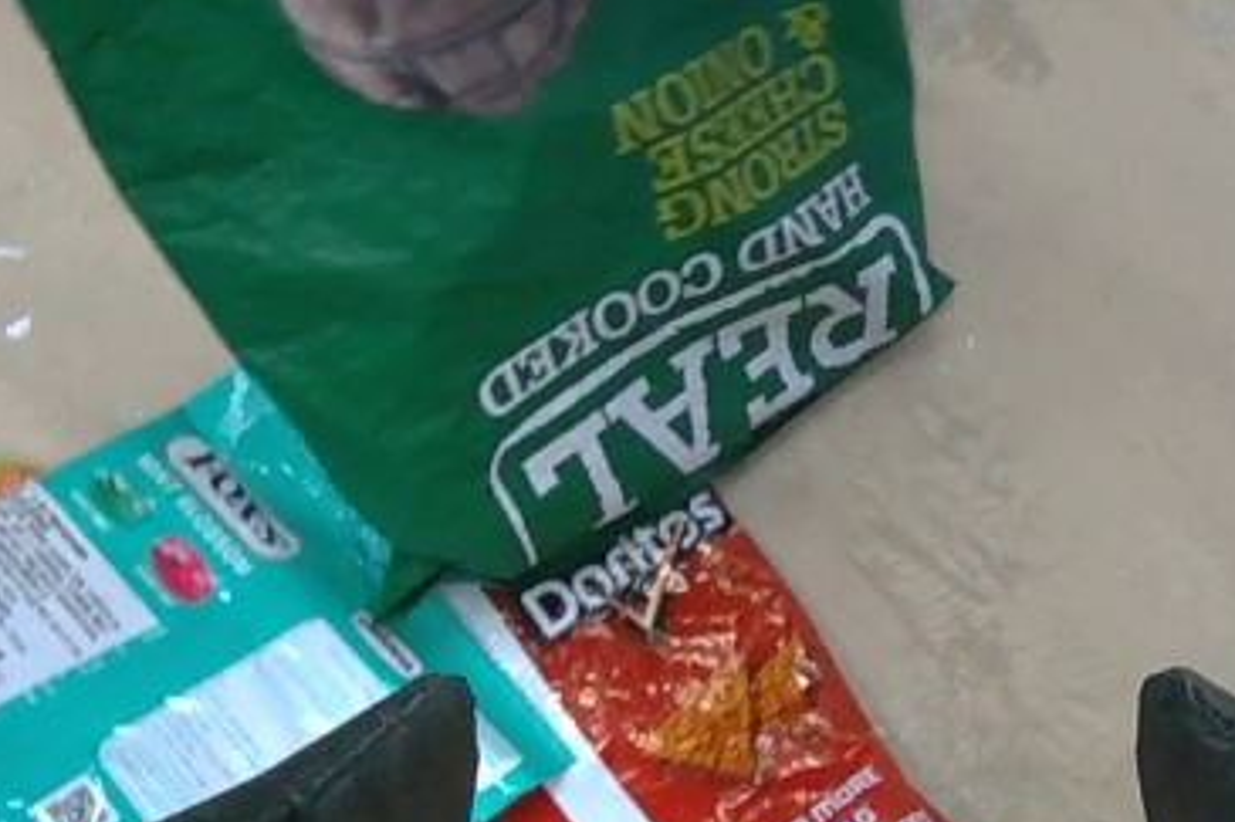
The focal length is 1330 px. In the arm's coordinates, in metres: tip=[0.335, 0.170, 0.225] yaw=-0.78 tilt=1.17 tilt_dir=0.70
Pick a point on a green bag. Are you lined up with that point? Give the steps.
Green bag: at (576, 218)
Where the gripper would land if lowered straight down: (662, 820)
Offset right in the picture ~ -0.028 m
Offset up in the picture ~ 0.129 m
Picture right, in the arm's axes = (cos(yaw), sin(yaw)) = (cos(-0.78), sin(-0.78)) = (0.711, -0.703)
Picture up, in the arm's axes = (-sin(yaw), cos(yaw)) = (0.703, 0.711)
Move = offset right * picture right + offset up * picture up = -0.028 * (0.711, -0.703) + 0.129 * (0.703, 0.711) = (0.071, 0.111) m
Goal = tip + move = (0.335, 0.170) + (0.071, 0.111) = (0.406, 0.281) m
Distance to move = sqrt(0.071**2 + 0.111**2) = 0.132 m
Lined up (within 0.02 m)? 0.132 >= 0.02, so no
